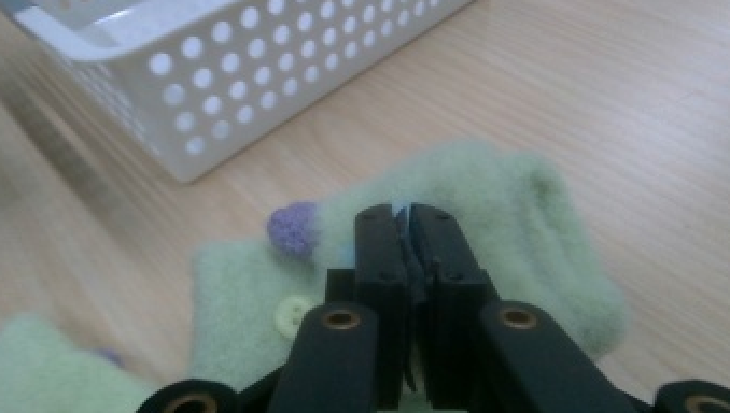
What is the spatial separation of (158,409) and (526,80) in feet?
0.90

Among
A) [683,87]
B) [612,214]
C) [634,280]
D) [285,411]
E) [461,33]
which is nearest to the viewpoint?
[285,411]

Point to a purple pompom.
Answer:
[291,229]

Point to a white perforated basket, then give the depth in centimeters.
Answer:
(257, 72), 22.7 centimeters

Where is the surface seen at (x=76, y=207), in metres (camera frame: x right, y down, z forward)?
(-0.145, 0.001, 0.232)

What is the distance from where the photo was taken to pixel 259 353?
0.14 m

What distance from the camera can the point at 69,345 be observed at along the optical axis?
0.17m

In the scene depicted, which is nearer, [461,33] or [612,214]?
[612,214]

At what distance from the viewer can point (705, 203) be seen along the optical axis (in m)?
0.22

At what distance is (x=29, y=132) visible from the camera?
270mm

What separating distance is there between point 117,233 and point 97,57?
0.290 feet

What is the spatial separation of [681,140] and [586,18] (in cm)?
12.1

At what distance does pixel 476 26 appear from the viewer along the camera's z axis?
0.32 metres

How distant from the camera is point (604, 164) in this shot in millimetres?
238

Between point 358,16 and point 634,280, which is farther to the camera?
point 358,16

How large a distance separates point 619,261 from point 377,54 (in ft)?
0.58

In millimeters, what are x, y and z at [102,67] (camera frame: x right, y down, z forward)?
(-103, -55, 182)

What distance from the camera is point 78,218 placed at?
22.8 centimetres

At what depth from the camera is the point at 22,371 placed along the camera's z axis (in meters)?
0.16

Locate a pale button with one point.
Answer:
(291, 317)
